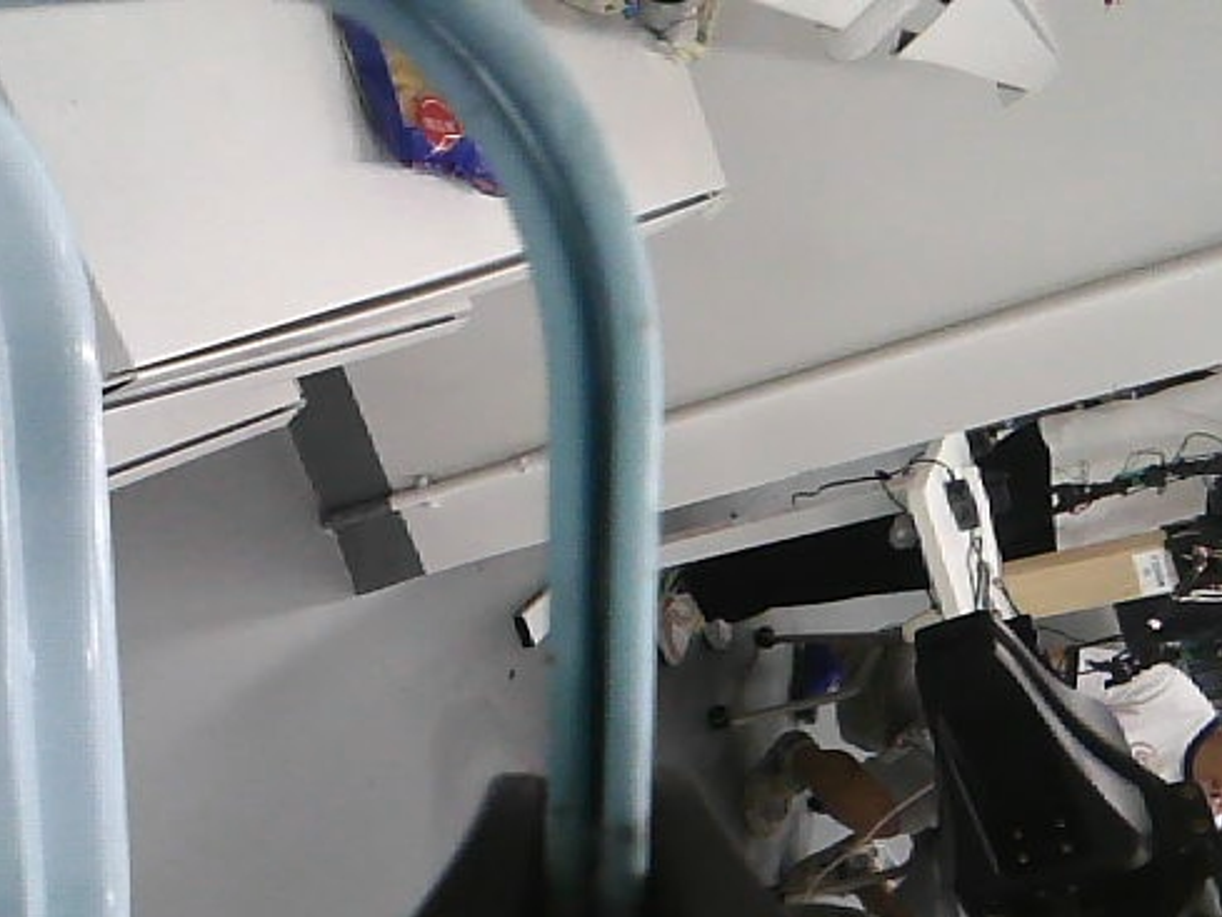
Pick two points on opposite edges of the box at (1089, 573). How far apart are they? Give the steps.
Real size ≈ 10.5 cm
Edges: (1084, 548), (1096, 607)
Apparent size = sqrt((1096 - 1084)^2 + (607 - 548)^2) = 60 px
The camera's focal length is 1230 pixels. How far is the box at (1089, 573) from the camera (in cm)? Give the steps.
Depth = focal length * real size / apparent size = 1230 * 10.5 / 60 = 215.2 cm
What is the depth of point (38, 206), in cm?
23.7
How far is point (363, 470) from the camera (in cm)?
162.5
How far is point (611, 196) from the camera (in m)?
0.100
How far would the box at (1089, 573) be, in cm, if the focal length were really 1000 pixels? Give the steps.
Depth = focal length * real size / apparent size = 1000 * 10.5 / 60 = 175.0 cm
